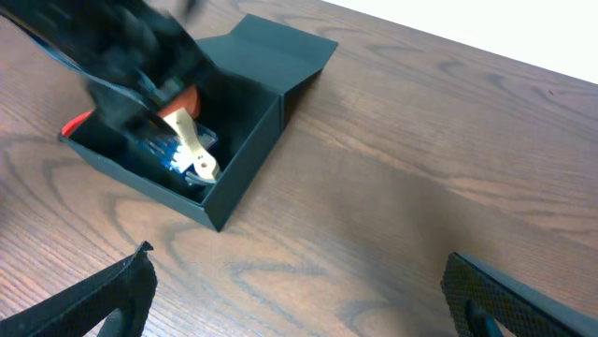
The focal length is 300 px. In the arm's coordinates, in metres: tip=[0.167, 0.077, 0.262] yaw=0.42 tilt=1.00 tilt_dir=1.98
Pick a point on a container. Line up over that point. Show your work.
Container: pixel (245, 162)
Spot straight below the gripper: below the image
Error right in the image ≈ -0.059 m
Error up in the image ≈ 0.185 m
Image right, in the arm's axes = (cos(yaw), sin(yaw)) = (cos(0.42), sin(0.42)) = (0.913, 0.408)
Image up, in the arm's axes = (-sin(yaw), cos(yaw)) = (-0.408, 0.913)
Move = error right · image right + error up · image up = -0.059 · (0.913, 0.408) + 0.185 · (-0.408, 0.913) = (-0.129, 0.145) m
Target = tip + move = (0.167, 0.077) + (-0.129, 0.145) = (0.038, 0.222) m
Length of the move = √((-0.129)² + 0.145²) = 0.194 m
Lined up before the move (within 0.02 m)? 0.194 ≥ 0.02, so no
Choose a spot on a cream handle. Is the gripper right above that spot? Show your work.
Cream handle: pixel (192, 144)
Spot straight below the gripper: below the image
Error right in the image ≈ -0.133 m
Error up in the image ≈ 0.216 m
Image right, in the arm's axes = (cos(yaw), sin(yaw)) = (cos(0.42), sin(0.42)) = (0.913, 0.408)
Image up, in the arm's axes = (-sin(yaw), cos(yaw)) = (-0.408, 0.913)
Move = error right · image right + error up · image up = -0.133 · (0.913, 0.408) + 0.216 · (-0.408, 0.913) = (-0.210, 0.143) m
Target = tip + move = (0.167, 0.077) + (-0.210, 0.143) = (-0.043, 0.220) m
Length of the move = √((-0.210)² + 0.143²) = 0.254 m
Lined up (within 0.02 m)? 0.254 ≥ 0.02, so no
